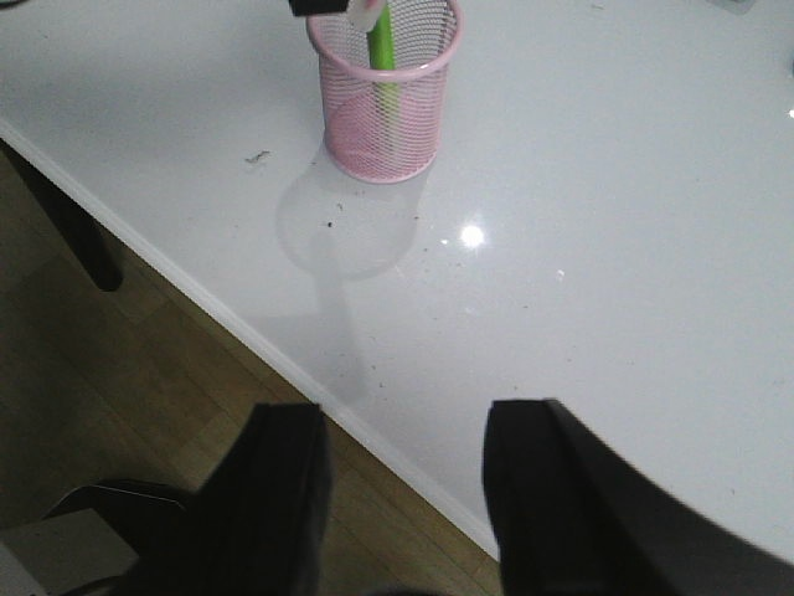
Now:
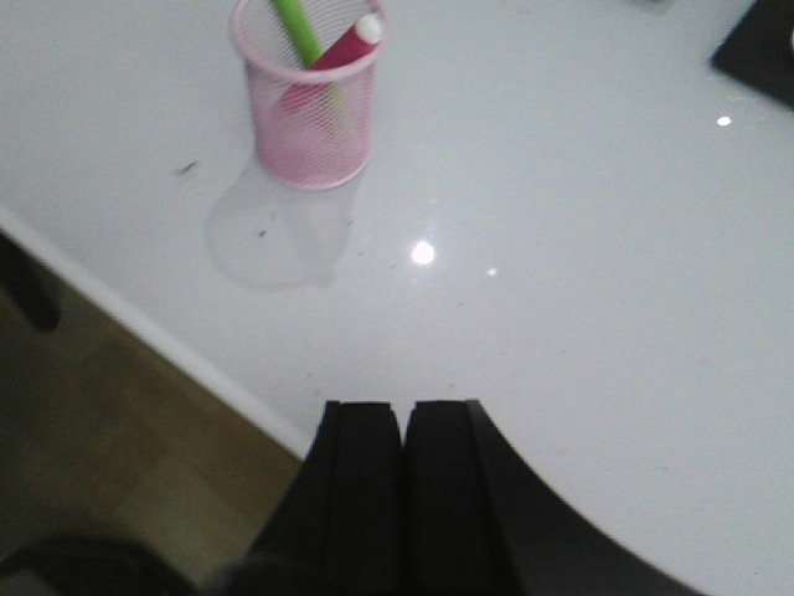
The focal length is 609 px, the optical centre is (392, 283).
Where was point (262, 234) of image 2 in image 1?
[330, 224]
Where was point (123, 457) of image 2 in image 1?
[179, 413]
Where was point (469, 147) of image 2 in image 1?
[538, 142]
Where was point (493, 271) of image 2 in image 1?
[561, 275]
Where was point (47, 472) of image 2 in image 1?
[109, 423]
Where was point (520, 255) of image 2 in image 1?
[585, 257]
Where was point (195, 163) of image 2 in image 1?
[267, 152]
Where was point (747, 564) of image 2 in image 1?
out of view
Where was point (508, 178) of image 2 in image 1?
[576, 176]
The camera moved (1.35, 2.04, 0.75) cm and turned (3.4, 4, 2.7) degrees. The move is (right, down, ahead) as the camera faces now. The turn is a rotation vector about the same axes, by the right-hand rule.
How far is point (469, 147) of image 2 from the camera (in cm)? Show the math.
Match in image 1: (538, 142)
Lens distortion: small
With the camera's turn undone = (538, 142) rotated by (-3.4, -4, -2.7) degrees = (486, 176)
Shift in y = 176 - 147 = 29 px
Pixels from centre = 176 - 283 = -107 px
Depth = (focal length * move down - pixels from centre * move ahead) / shift = (609 * 2.04 - (-107) * 0.75) / 29 = (1242.36 - (-80.25)) / 29 = 1322.61 / 29 = 45.6 cm
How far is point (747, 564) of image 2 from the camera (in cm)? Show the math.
Match in image 1: out of view, so can't triangulate
Depth by eye ~ 31.5 cm
